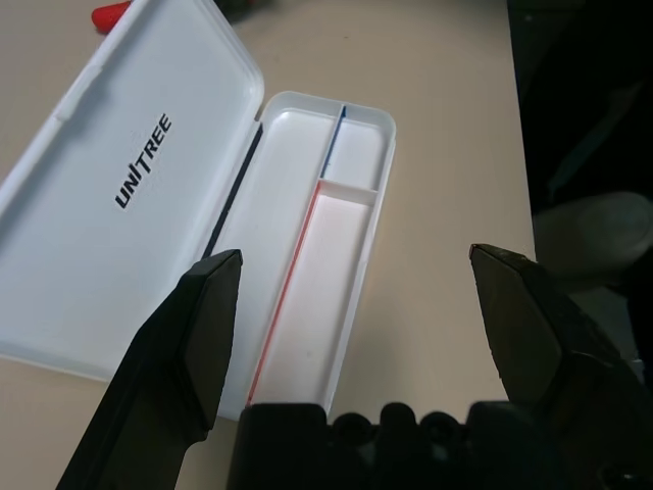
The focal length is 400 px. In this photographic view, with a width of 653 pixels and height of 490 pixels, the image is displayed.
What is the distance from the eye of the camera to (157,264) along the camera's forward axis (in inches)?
7.86

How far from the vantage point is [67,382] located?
0.645ft

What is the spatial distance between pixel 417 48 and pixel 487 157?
0.11m

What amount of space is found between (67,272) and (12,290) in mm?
20

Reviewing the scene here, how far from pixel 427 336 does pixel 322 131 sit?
14.6 cm

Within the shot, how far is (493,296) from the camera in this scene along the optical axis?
0.11m

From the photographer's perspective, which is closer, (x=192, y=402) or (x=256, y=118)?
(x=192, y=402)

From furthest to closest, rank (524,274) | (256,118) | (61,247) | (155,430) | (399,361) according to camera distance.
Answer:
1. (256,118)
2. (399,361)
3. (61,247)
4. (524,274)
5. (155,430)

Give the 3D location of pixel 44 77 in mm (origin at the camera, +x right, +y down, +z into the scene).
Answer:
(-199, -119, 280)

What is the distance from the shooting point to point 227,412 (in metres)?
0.19

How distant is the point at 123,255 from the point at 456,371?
0.17 m

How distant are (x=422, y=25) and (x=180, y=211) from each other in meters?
0.24

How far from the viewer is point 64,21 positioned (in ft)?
1.00

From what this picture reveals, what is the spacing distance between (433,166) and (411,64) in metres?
0.09

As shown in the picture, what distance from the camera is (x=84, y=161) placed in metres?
0.17

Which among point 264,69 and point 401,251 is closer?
point 401,251

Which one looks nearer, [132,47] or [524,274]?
[524,274]

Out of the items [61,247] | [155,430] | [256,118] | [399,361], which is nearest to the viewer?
[155,430]

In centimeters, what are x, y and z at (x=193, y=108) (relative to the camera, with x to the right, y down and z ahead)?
(-7.3, -7.5, 21.9)

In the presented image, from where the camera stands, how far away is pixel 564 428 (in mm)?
78

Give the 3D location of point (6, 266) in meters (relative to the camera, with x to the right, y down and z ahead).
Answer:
(-0.115, 0.007, 0.143)

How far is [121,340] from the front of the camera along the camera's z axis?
18.3cm

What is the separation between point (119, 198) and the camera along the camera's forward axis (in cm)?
18.2
